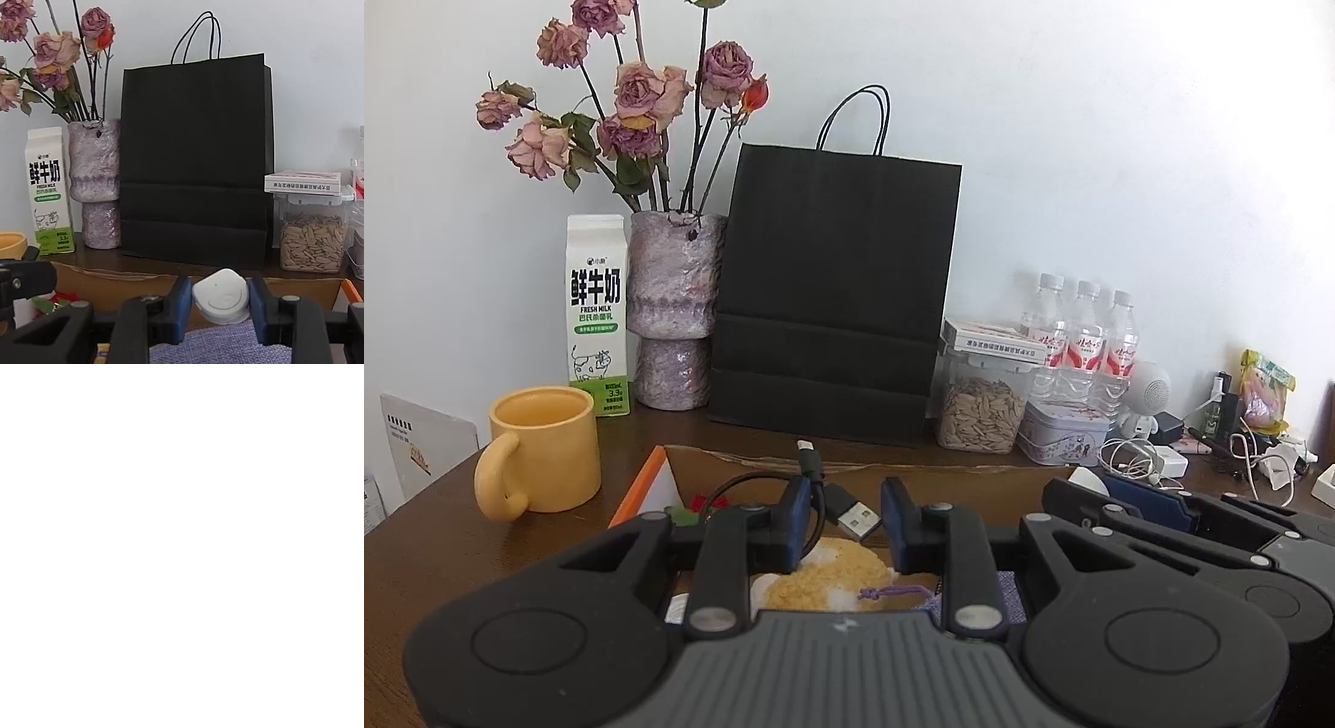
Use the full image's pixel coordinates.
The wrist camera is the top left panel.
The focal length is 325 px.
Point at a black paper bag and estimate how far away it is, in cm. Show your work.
Location: (196, 163)
Endpoints: (196, 62), (196, 264)
Size in pixels = 264 - 62 = 202 px
Real size ≈ 32.7 cm
Depth = focal length · real size / size in pixels = 325 · 32.7 / 202 = 52.6 cm
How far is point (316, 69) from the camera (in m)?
0.52
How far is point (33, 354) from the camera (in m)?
0.06
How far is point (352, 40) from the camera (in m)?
0.49
